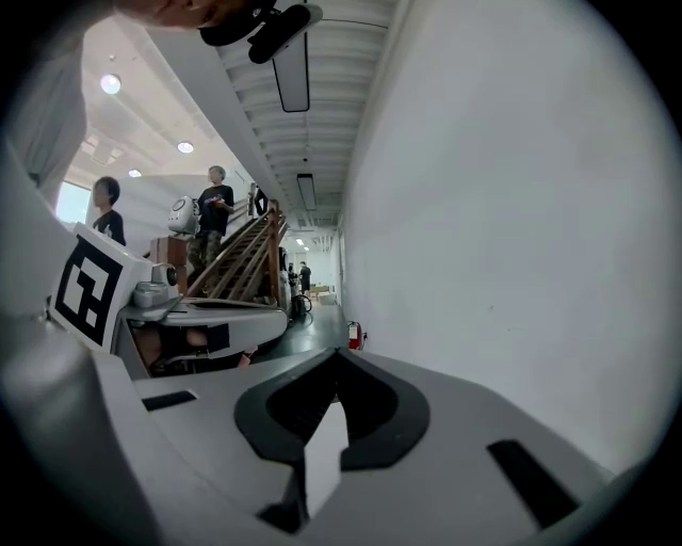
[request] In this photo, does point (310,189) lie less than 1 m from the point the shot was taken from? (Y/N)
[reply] N
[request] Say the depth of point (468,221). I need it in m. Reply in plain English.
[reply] The camera sees point (468,221) at a depth of 0.36 m.
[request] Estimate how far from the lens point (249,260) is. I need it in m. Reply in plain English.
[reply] Point (249,260) has a depth from the camera of 1.80 m.
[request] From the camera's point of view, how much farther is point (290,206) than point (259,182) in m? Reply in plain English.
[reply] Seen from the camera, point (290,206) lies further off than point (259,182) by about 1.29 m.
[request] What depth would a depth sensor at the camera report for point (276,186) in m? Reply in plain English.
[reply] Point (276,186) is at a depth of 2.19 m.
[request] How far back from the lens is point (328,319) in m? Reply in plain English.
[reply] The camera sees point (328,319) at a depth of 3.21 m.
